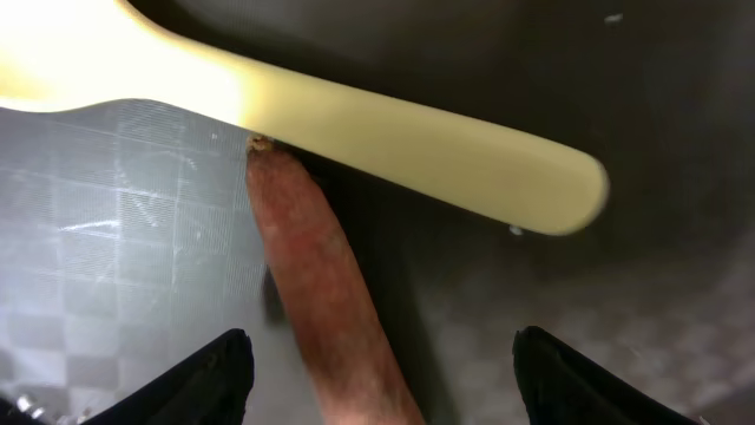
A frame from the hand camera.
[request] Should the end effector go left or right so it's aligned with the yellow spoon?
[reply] left
